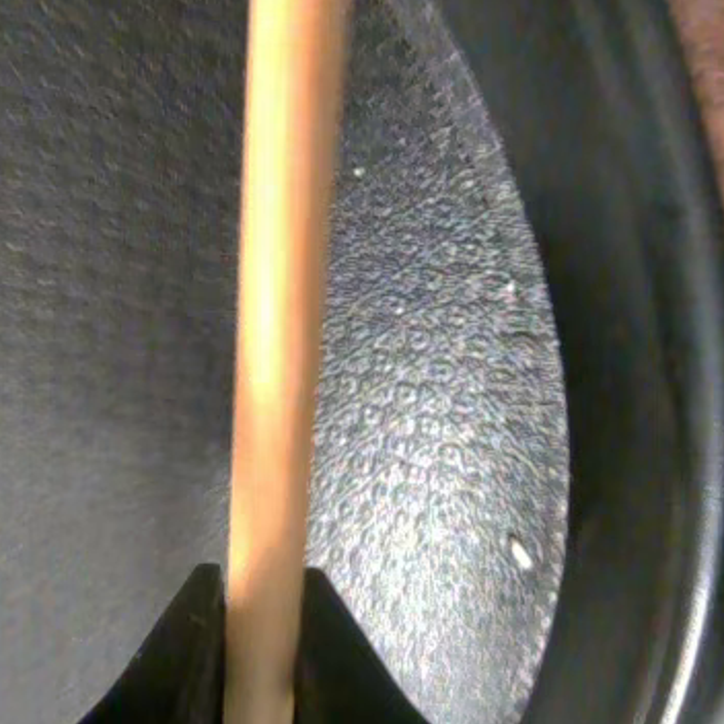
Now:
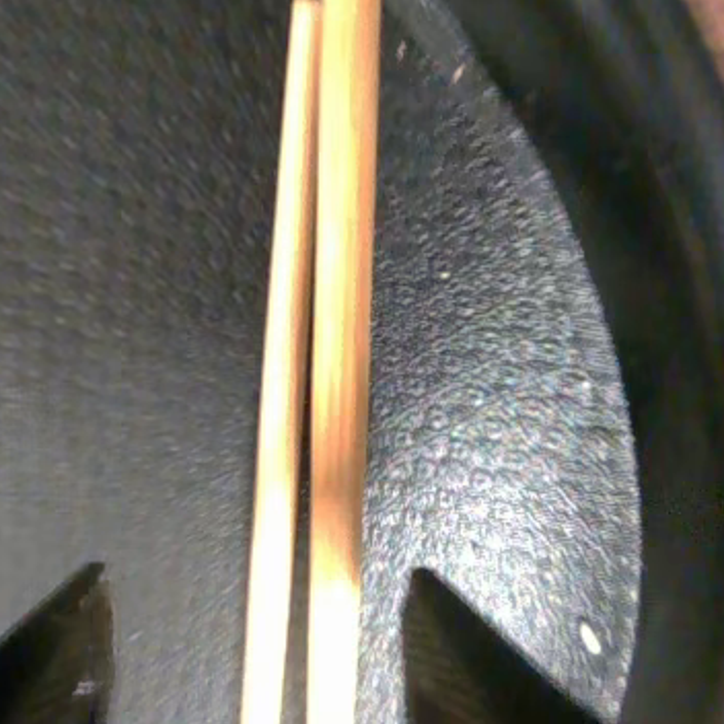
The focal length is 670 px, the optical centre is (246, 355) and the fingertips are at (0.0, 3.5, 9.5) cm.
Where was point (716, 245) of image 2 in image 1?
[644, 114]
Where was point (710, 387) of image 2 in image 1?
[634, 281]
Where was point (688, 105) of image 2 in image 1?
out of view
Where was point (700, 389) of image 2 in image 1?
[625, 283]
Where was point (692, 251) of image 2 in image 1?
[618, 119]
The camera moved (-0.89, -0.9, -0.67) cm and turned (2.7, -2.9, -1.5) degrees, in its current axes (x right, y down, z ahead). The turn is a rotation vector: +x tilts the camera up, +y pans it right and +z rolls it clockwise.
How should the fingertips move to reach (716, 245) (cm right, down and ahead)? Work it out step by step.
Match in image 1: (644, 114)
Lens distortion: small
Corrected for the turn = (644, 114) rotated by (-2.7, 2.9, 1.5) degrees = (691, 153)
Shift in y = 153 - 245 = -92 px
Pixels from centre = 153 - 355 = -202 px
Depth = (focal length * move down - pixels from centre * move ahead) / shift = (670 * (-0.9) - (-202) * (-0.67)) / (-92) = (-603 - 135.34) / (-92) = -738.34 / (-92) = 8.0 cm
Right of the camera = (x - centre x) * depth / focal length = (716 - 246) * 8.0 / 670 = 5.6 cm
Down from the camera = (y - centre y) * depth / focal length = (245 - 355) * 8.0 / 670 = -1.3 cm
From the fingertips = (right, down, depth) - fingertips = (5.6, -1.3, 8.0) - (0.0, 3.5, 9.5) = (5.6, -4.8, -1.5) cm
Between the fingers? no
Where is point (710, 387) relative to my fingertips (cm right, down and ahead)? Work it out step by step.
Match in image 1: (634, 281)
Lens distortion: small
Corrected for the turn = (634, 281) rotated by (-2.7, 2.9, 1.5) degrees = (681, 322)
Shift in y = 322 - 387 = -65 px
Pixels from centre = 322 - 355 = -33 px
Depth = (focal length * move down - pixels from centre * move ahead) / shift = (670 * (-0.9) - (-33) * (-0.67)) / (-65) = (-603 - 22.11) / (-65) = -625.11 / (-65) = 9.6 cm
Right of the camera = (x - centre x) * depth / focal length = (710 - 246) * 9.6 / 670 = 6.6 cm
Down from the camera = (y - centre y) * depth / focal length = (387 - 355) * 9.6 / 670 = 0.5 cm
From the fingertips = (right, down, depth) - fingertips = (6.6, 0.5, 9.6) - (0.0, 3.5, 9.5) = (6.6, -3.0, 0.1) cm
Between the fingers? no
